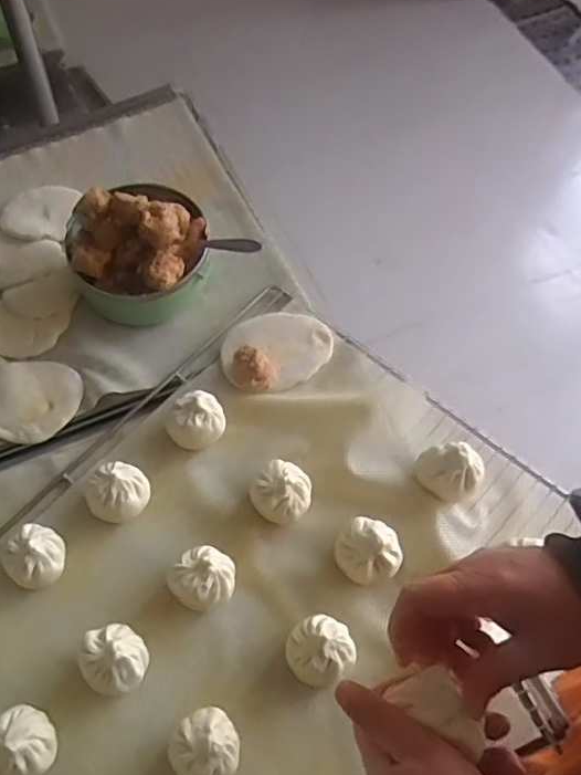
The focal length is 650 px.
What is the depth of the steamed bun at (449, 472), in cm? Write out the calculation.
Edge pixels: (413, 472), (484, 472)
Actual size: about 6.2 cm
Apparent size = 484 - 413 = 71 px
Distance from the camera = focal length * actual size / apparent size = 650 * 6.2 / 71 = 56.8 cm
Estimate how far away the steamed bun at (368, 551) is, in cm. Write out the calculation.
Edge pixels: (367, 517), (367, 586)
Actual size: about 5.8 cm
Apparent size = 586 - 517 = 69 px
Distance from the camera = focal length * actual size / apparent size = 650 * 5.8 / 69 = 54.6 cm
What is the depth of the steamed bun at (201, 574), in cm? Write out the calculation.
Edge pixels: (166, 578), (235, 578)
Actual size: about 5.7 cm
Apparent size = 235 - 166 = 69 px
Distance from the camera = focal length * actual size / apparent size = 650 * 5.7 / 69 = 53.7 cm
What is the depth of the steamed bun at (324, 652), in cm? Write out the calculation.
Edge pixels: (320, 614), (320, 689)
Actual size: about 5.9 cm
Apparent size = 689 - 614 = 75 px
Distance from the camera = focal length * actual size / apparent size = 650 * 5.9 / 75 = 51.1 cm
